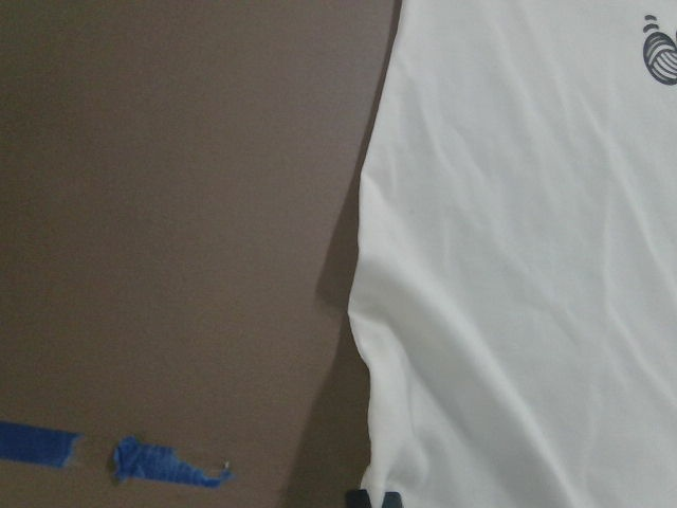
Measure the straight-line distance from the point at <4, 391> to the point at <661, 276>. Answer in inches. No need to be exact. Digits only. 11
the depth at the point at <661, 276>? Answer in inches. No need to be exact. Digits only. 10
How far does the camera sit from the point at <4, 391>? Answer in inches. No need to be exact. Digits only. 6
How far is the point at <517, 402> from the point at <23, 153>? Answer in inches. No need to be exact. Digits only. 8
